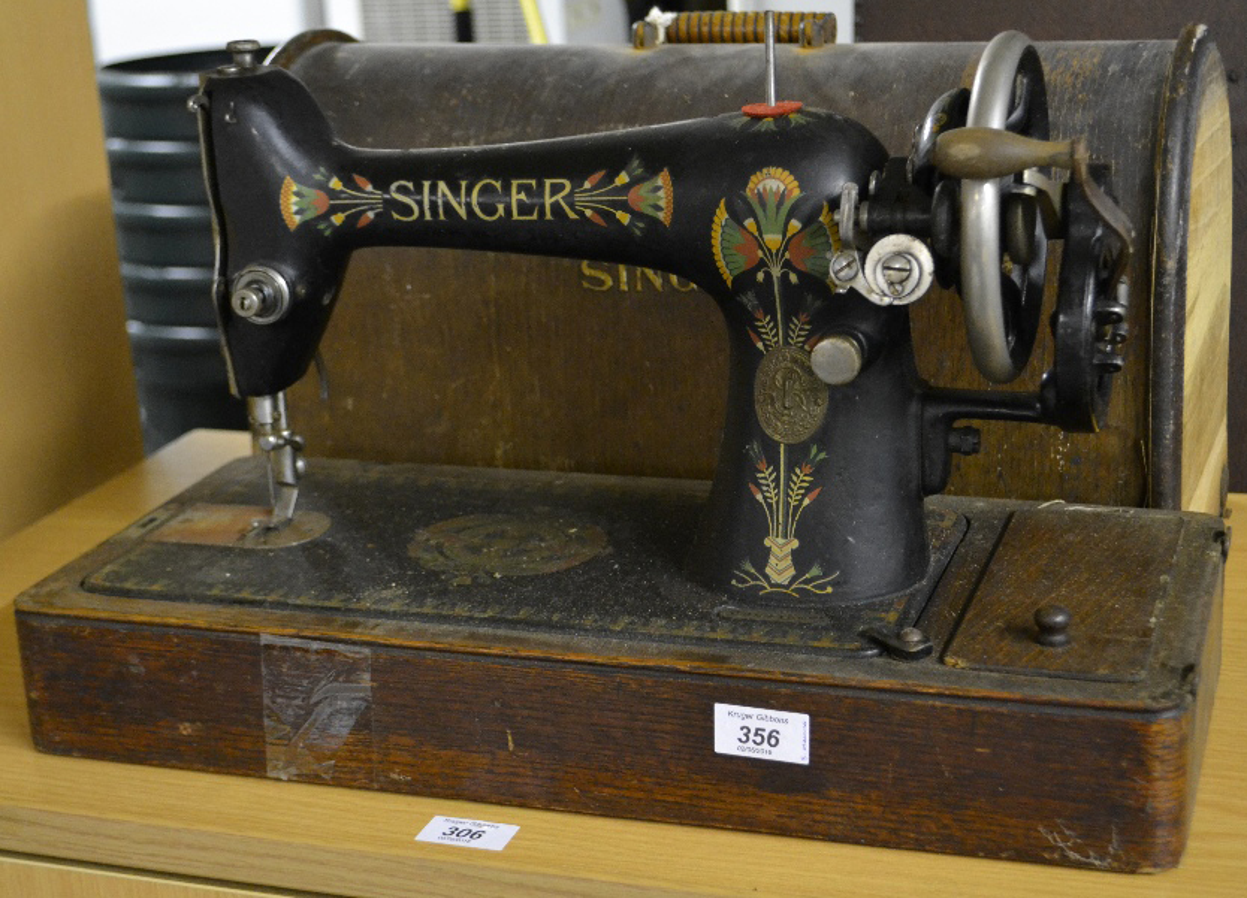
the presser foot @ column 277, row 456 distance to camera ... 1.097 m
lens-to-black ribbed object @ column 165, row 242 distance ... 1.481 m
measured depth of the singer sewing machine @ column 648, row 576 ... 1.019 m
measured depth of pixel column 225, row 671 ... 0.996 m
pixel column 764, row 564 vs pixel column 45, row 9 farther ... pixel column 45, row 9
